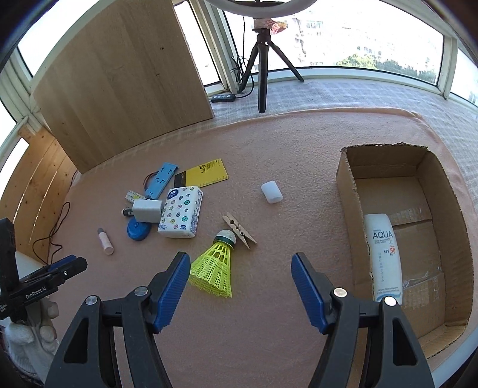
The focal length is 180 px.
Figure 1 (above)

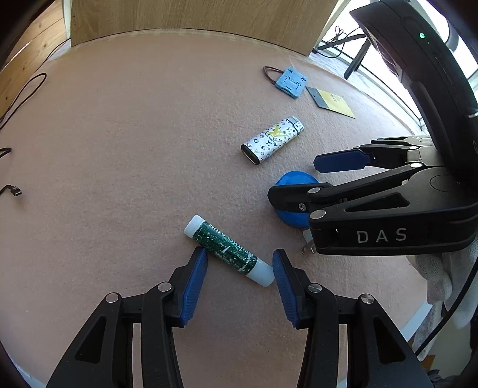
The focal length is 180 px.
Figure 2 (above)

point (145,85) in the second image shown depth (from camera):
169 millimeters
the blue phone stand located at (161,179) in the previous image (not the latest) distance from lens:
322 millimeters
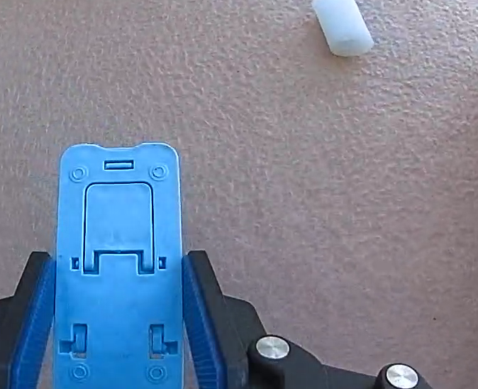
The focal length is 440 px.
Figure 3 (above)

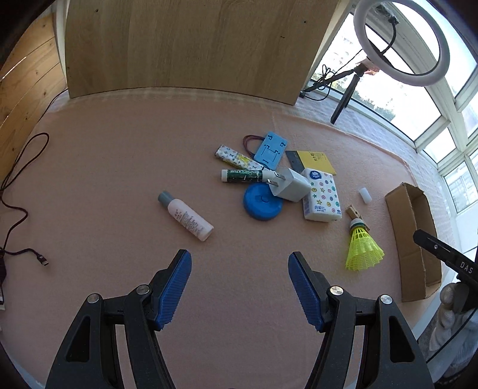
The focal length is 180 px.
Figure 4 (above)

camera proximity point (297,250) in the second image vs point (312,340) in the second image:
point (312,340) in the second image
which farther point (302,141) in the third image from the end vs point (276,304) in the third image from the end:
point (302,141) in the third image from the end
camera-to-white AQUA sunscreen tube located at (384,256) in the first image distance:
148 millimeters
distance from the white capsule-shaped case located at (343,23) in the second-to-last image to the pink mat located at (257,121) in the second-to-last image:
60 millimeters
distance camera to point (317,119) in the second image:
228 millimeters
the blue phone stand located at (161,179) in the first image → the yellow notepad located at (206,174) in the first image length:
92 millimeters
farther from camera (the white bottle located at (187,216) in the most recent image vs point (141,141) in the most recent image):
point (141,141) in the most recent image
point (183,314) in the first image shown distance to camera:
204 millimeters
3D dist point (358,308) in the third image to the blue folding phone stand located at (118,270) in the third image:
91 millimeters
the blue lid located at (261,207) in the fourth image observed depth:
241 millimeters
